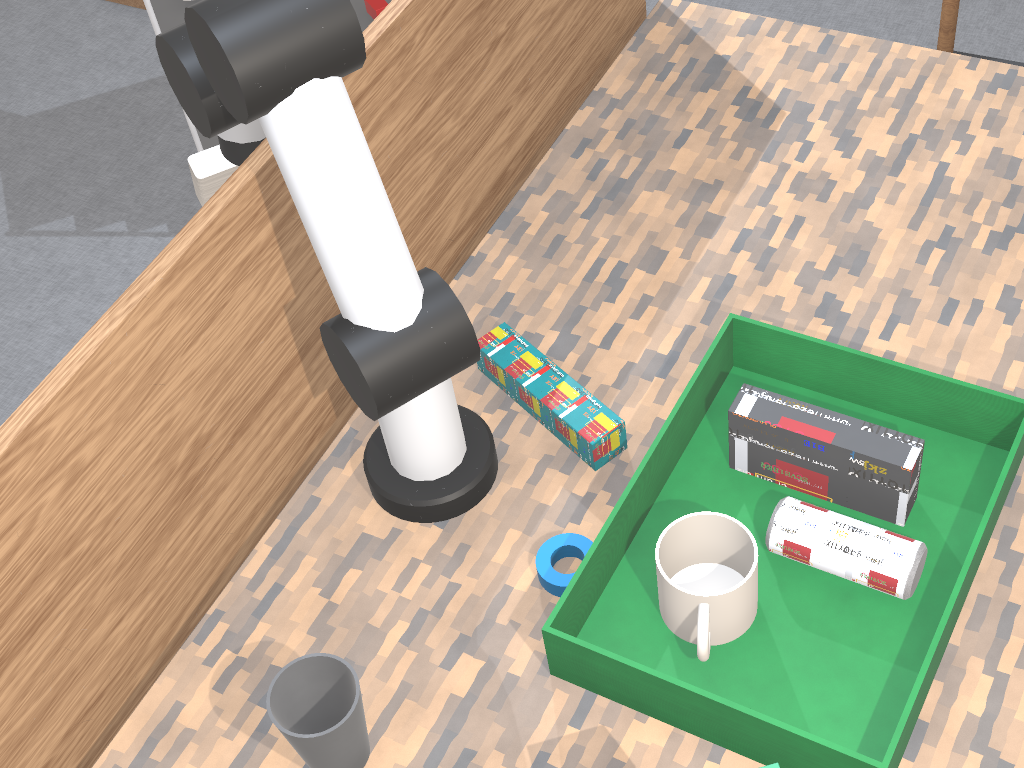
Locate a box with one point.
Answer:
[552,396]

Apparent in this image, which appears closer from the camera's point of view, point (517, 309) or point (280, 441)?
point (280, 441)

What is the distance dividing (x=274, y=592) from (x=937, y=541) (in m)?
0.618

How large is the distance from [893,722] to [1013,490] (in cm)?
27.5

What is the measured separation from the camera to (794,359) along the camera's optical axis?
143.4 centimetres

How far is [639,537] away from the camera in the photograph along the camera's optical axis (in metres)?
1.362

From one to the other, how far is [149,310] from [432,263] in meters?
0.482

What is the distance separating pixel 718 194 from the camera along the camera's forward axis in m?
1.666

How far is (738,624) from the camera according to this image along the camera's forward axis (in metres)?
1.263

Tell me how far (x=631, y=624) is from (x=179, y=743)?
0.414 meters

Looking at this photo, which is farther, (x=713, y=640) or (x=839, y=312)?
(x=839, y=312)

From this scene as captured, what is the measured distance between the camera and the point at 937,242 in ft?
5.162

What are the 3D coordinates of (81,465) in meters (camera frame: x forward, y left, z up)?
(1.193, 0.354, -0.067)

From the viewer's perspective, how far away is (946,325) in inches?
58.79

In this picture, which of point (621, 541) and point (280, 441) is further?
point (280, 441)

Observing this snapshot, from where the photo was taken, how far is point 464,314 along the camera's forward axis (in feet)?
4.186

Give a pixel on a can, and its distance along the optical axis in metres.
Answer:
(846,547), 1.270 metres

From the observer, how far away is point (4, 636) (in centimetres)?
116.8

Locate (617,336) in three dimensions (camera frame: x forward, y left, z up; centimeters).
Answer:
(153.9, -11.2, 5.0)
